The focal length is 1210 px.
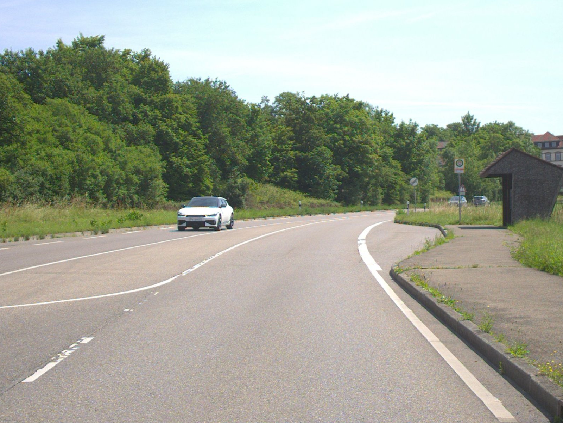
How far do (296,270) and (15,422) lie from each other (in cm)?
1639

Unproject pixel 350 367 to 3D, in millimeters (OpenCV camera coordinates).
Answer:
(608, 1365, 10635)

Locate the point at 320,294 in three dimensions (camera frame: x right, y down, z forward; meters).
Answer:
(0.60, 1.26, 18.48)

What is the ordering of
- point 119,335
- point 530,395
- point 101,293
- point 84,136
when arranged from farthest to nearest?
point 84,136
point 101,293
point 119,335
point 530,395

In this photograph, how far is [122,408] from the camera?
8.67 m

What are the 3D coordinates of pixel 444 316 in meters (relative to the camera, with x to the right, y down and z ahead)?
(2.02, 1.29, 14.92)

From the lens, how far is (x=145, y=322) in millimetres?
14486

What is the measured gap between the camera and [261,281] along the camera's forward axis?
21161 millimetres

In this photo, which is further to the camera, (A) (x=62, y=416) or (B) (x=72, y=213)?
(B) (x=72, y=213)

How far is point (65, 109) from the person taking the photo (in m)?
73.2

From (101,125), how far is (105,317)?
6100 cm

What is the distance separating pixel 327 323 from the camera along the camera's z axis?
1429 cm

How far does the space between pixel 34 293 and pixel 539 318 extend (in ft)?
28.6

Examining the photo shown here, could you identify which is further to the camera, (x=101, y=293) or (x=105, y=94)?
(x=105, y=94)

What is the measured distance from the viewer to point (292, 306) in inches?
650

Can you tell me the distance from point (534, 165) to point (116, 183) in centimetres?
3326

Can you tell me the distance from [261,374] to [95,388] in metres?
1.59

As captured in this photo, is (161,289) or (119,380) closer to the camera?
(119,380)

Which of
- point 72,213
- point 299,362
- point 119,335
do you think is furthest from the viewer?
point 72,213

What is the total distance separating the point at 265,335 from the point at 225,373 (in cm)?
282

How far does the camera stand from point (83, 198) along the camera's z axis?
227ft

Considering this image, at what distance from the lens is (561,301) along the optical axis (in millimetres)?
14893

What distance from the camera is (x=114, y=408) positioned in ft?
28.5
